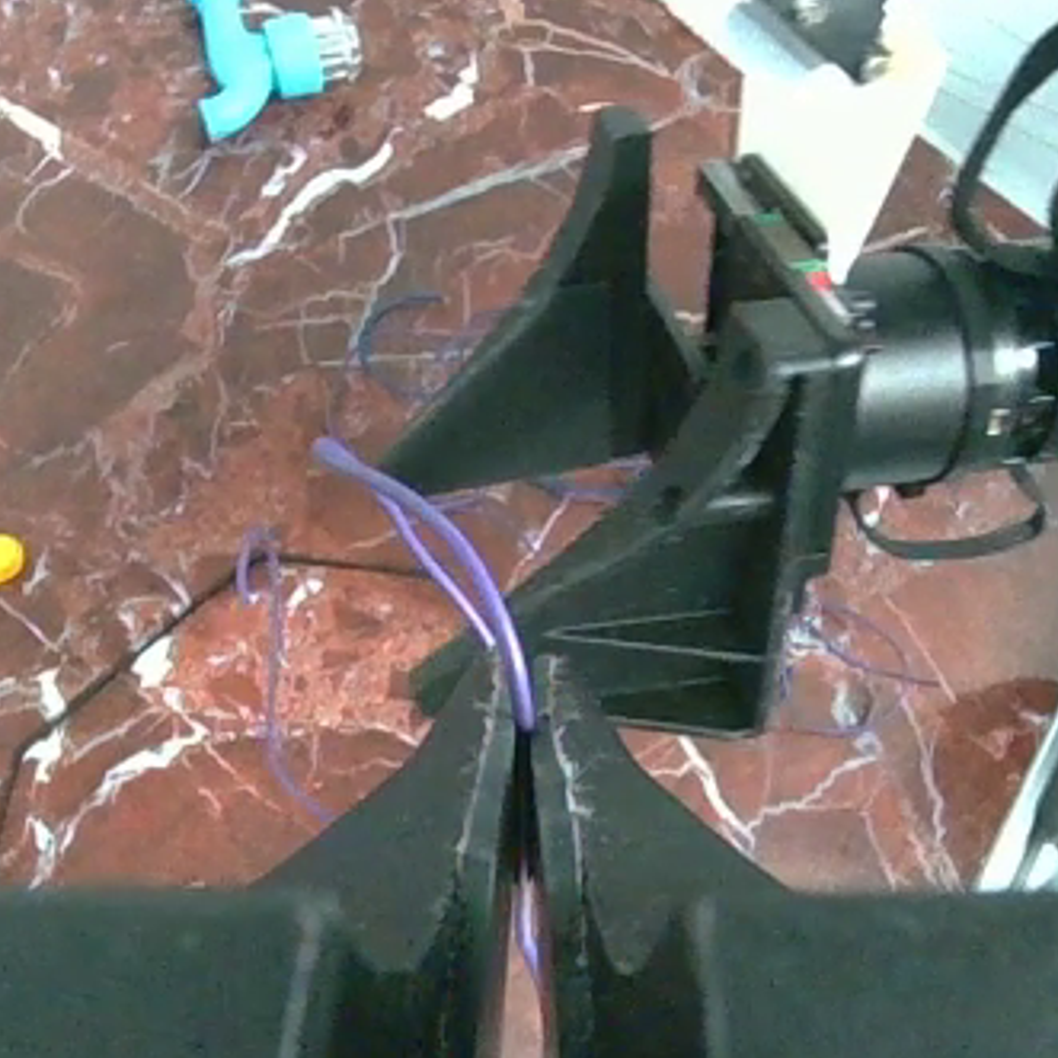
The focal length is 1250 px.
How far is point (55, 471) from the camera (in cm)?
50.4
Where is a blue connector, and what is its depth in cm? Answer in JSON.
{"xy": [302, 52], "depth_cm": 59.5}
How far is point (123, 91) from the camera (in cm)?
59.7
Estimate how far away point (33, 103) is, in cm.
58.1
